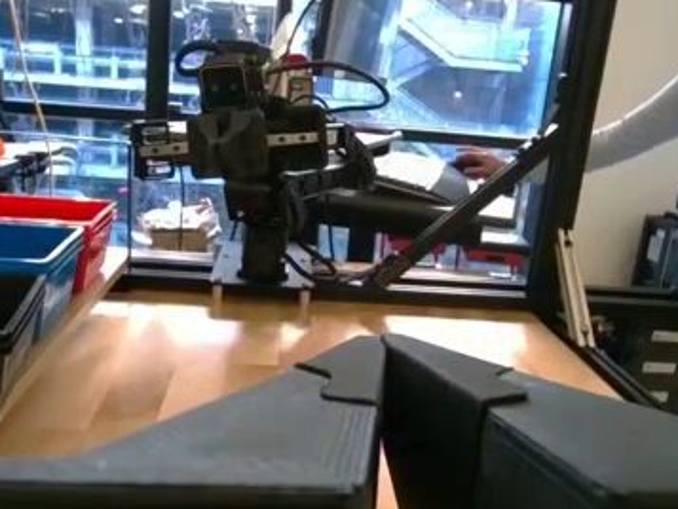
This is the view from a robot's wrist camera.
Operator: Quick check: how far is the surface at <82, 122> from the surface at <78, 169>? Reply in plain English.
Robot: In the real scene, the surface at <82, 122> and the surface at <78, 169> are separated by 208 millimeters, point to point.
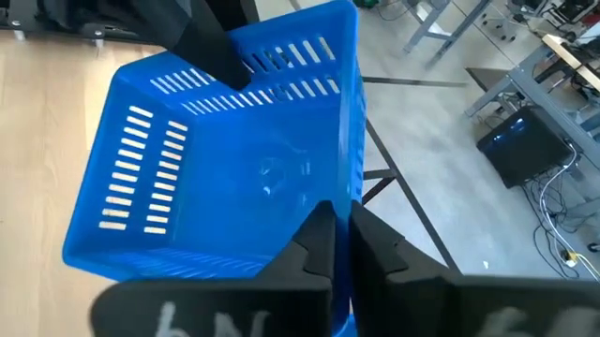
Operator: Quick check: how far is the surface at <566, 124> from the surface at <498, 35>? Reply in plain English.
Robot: In the real scene, the surface at <566, 124> and the surface at <498, 35> are separated by 2622 millimeters, point to point.
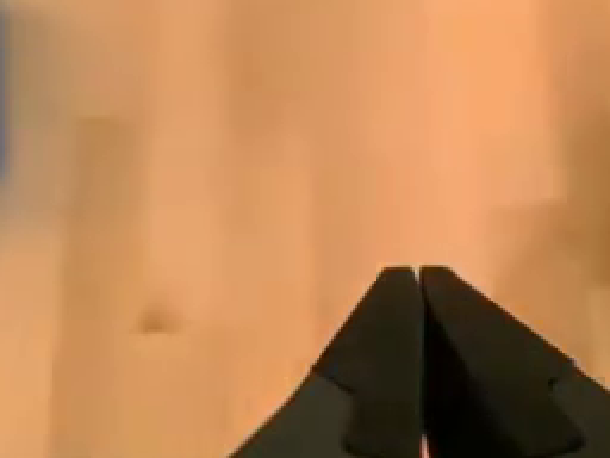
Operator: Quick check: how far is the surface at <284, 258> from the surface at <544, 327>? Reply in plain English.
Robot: In the real scene, the surface at <284, 258> and the surface at <544, 327> are separated by 140 millimeters, point to point.
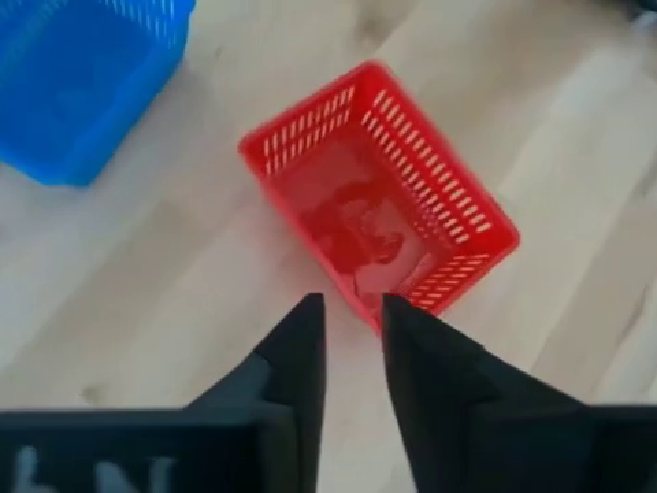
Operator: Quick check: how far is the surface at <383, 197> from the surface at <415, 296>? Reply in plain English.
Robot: In the real scene, the surface at <383, 197> and the surface at <415, 296> are separated by 76 millimeters, point to point.
